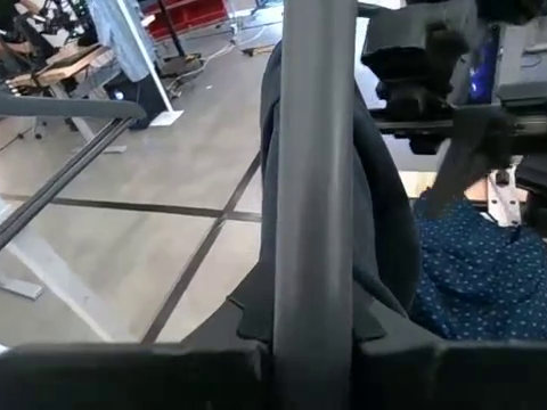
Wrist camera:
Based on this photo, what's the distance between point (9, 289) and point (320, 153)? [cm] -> Close to 284.3 cm.
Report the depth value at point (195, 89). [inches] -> I'd estimate 160.8 in.
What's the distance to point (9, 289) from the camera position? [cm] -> It's 226.8 cm away.
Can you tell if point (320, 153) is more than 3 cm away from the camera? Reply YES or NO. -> YES
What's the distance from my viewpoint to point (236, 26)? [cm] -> That's 485.4 cm.
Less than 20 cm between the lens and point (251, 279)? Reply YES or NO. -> YES
